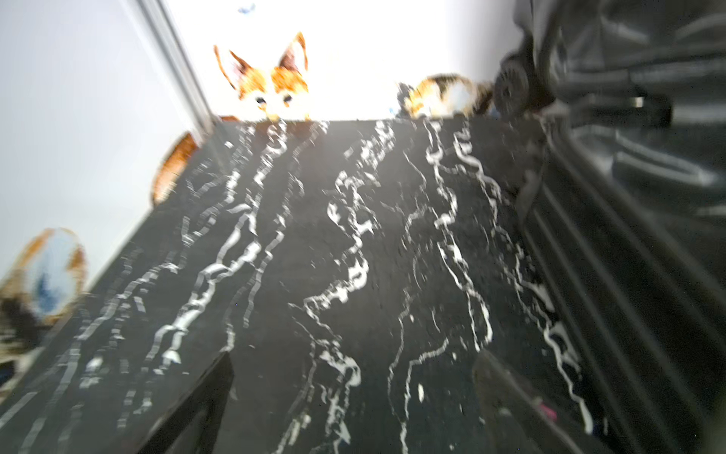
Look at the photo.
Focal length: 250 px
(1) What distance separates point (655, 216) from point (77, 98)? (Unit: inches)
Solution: 18.7 inches
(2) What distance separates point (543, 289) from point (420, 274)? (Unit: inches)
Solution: 3.9 inches
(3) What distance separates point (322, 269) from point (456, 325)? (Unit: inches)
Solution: 4.6 inches
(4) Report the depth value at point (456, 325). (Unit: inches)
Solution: 7.5 inches
